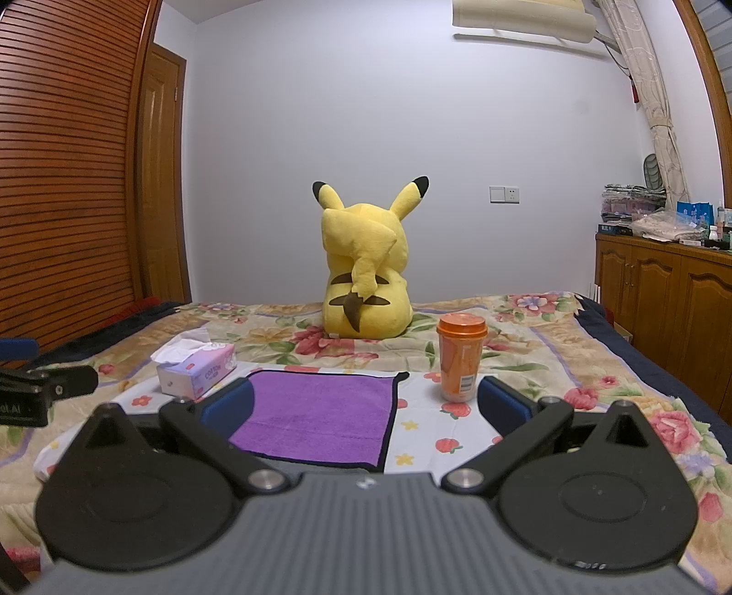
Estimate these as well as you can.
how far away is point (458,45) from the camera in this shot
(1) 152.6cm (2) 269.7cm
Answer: (1) 152.6cm
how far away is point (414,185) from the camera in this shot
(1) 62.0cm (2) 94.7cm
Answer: (2) 94.7cm
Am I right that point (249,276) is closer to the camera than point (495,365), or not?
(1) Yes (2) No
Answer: (2) No
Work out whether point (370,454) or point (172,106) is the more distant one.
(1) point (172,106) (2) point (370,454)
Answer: (1) point (172,106)
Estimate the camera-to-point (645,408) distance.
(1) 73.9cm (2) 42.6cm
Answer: (2) 42.6cm
